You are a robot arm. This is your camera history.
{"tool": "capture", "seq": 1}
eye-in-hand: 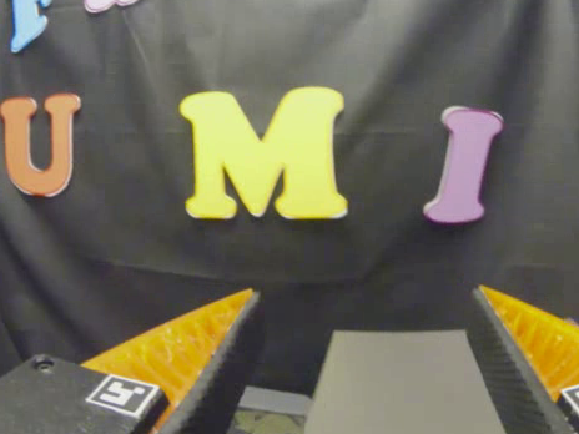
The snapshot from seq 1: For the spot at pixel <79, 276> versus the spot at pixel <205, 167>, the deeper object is the spot at pixel <79, 276>.
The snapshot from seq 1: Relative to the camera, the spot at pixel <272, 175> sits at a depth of 85.2 cm.
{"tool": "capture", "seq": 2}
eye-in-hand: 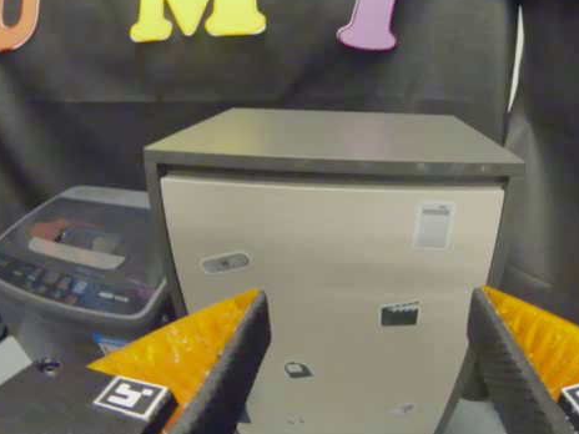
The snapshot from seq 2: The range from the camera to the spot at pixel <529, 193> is 80.9 cm.
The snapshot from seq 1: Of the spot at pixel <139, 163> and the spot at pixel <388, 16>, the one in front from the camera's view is the spot at pixel <388, 16>.
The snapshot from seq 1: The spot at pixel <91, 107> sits 91.2 cm from the camera.
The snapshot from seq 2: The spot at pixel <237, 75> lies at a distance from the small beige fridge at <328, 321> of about 72.7 cm.
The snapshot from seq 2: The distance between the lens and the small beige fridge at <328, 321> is 46.6 cm.
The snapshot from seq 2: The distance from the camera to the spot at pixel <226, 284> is 45.5 cm.
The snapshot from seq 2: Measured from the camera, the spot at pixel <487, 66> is 79.2 cm away.
